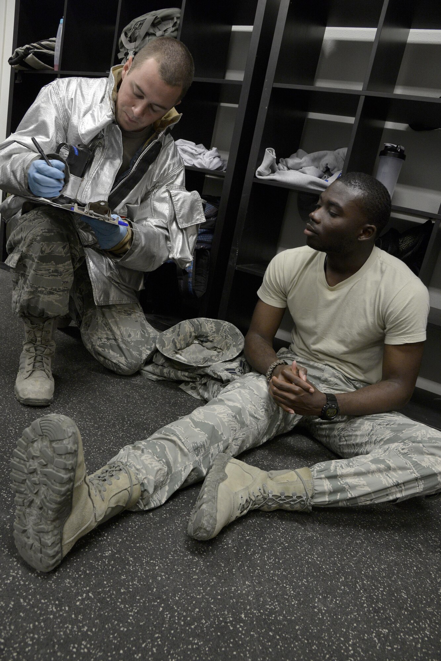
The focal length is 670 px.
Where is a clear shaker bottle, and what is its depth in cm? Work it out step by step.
Position in the image: (390, 165)
Edges: (390, 197), (393, 144)
Span in the image = sqrt((393 - 390)^2 + (197 - 144)^2) = 53 px
True span ≈ 19.3 cm
Depth = focal length * true span / span in the image = 670 * 19.3 / 53 = 244.0 cm
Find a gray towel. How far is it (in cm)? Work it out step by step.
Position in the image: (303, 168)
Edges: (257, 169), (342, 166)
Span in the image = sqrt((342 - 257)^2 + (169 - 166)^2) = 85 px
True span ≈ 33.2 cm
Depth = focal length * true span / span in the image = 670 * 33.2 / 85 = 261.7 cm
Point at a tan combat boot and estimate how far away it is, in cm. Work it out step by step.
Position in the image: (61, 491)
Edges: (54, 567), (69, 418)
Span in the image = sqrt((69 - 54)^2 + (567 - 418)^2) = 150 px
True span ≈ 32.4 cm
Depth = focal length * true span / span in the image = 670 * 32.4 / 150 = 144.7 cm
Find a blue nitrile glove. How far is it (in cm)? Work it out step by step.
Position in the image: (107, 231)
Edges: (81, 217), (122, 240)
Span in the image = sqrt((122 - 81)^2 + (240 - 217)^2) = 47 px
True span ≈ 14.5 cm
Depth = focal length * true span / span in the image = 670 * 14.5 / 47 = 206.7 cm
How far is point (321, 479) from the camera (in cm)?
174.3
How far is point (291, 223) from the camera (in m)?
2.964
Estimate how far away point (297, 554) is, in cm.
165.4
